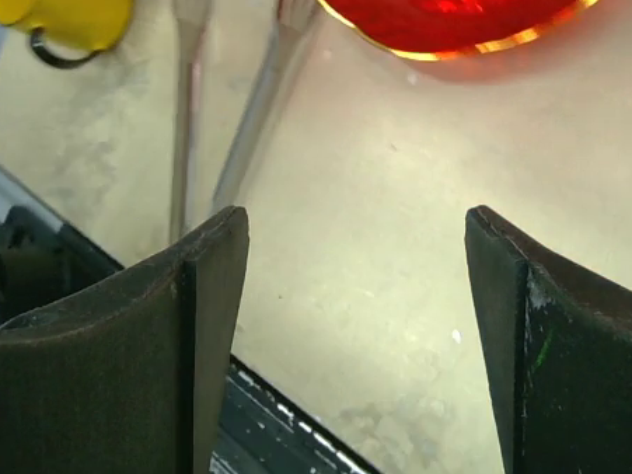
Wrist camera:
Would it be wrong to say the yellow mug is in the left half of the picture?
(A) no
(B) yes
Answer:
A
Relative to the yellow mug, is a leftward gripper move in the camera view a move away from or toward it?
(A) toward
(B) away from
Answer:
A
